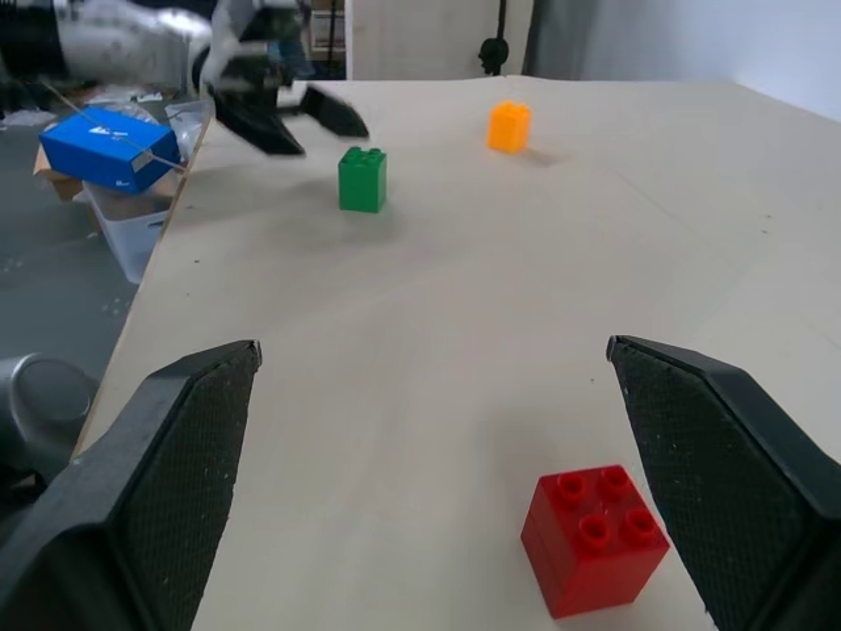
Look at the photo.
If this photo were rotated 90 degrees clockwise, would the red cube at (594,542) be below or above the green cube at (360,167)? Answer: below
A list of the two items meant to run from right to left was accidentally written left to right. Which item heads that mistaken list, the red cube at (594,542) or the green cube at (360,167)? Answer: the green cube
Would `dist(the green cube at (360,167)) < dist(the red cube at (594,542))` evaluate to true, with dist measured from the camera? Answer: no
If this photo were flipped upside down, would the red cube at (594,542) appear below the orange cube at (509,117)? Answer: no
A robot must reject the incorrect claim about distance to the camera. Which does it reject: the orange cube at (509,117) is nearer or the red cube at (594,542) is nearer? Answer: the orange cube is nearer
